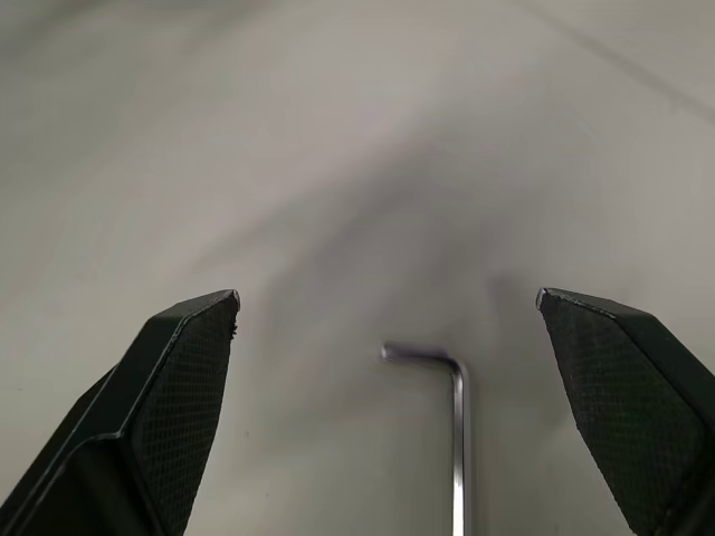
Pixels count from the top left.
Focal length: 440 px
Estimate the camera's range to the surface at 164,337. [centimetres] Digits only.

7.0

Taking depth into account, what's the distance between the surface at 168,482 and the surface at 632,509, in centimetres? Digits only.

7.2

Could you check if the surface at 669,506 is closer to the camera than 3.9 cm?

no

